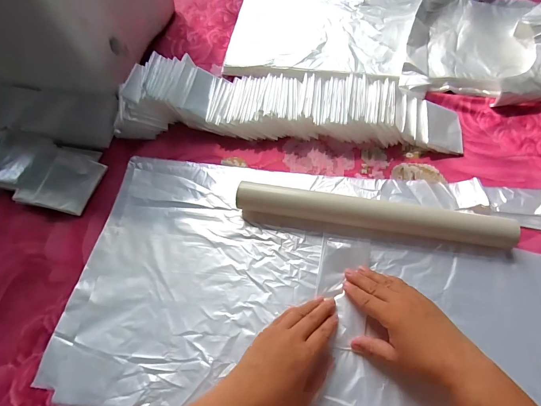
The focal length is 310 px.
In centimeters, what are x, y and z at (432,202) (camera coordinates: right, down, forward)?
(22.7, -0.1, 41.0)

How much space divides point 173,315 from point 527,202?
484 millimetres

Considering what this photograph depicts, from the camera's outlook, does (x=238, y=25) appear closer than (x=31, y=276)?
No

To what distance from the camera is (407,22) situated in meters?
0.549

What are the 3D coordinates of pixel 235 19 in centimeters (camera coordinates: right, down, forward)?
(-6.3, -35.7, 61.6)

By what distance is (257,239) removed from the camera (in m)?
0.419

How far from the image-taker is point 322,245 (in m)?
0.403

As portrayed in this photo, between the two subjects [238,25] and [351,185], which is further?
[238,25]

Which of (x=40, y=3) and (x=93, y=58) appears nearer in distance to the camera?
(x=40, y=3)

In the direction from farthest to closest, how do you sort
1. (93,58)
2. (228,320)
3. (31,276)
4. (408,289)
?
(93,58) > (31,276) > (228,320) > (408,289)

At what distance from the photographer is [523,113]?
1.498 ft

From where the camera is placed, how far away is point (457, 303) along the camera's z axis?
34.8 cm

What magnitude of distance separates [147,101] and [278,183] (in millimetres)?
236

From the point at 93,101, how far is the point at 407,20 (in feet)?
1.845

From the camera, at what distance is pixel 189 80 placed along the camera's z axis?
0.497m

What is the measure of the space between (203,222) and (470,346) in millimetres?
344

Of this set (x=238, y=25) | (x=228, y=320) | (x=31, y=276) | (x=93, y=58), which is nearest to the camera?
(x=228, y=320)

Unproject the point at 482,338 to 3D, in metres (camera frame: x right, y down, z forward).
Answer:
(0.243, 0.155, 0.327)

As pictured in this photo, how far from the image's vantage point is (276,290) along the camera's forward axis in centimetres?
38.6

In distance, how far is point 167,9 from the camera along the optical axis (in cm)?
62.5

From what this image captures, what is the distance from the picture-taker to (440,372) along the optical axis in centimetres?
27.1

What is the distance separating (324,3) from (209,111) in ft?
1.117

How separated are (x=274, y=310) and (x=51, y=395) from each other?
0.836 ft
